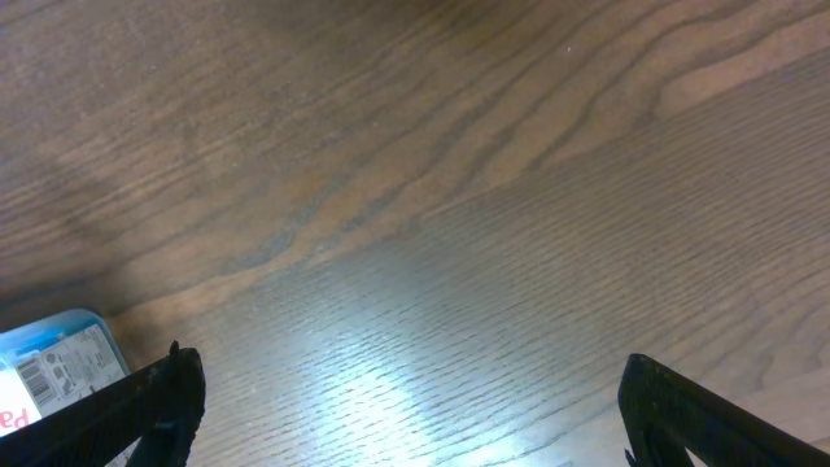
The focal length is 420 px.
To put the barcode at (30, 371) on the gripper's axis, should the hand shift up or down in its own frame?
down
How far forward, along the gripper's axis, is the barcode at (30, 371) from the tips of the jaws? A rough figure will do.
approximately 9 centimeters
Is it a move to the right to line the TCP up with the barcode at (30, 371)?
no
